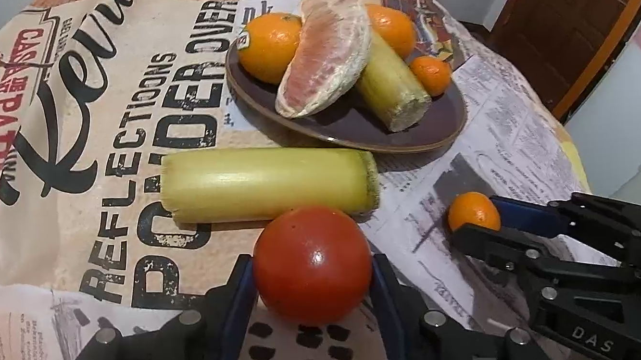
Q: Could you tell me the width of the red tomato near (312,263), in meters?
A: roughly 0.044 m
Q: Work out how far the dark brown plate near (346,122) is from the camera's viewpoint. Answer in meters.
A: Looks like 0.195 m.
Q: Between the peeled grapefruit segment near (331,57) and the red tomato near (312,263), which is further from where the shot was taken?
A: The peeled grapefruit segment is the farther one.
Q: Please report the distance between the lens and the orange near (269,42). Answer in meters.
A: 0.174 m.
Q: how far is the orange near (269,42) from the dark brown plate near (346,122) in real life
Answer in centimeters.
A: The distance is about 7.5 cm.
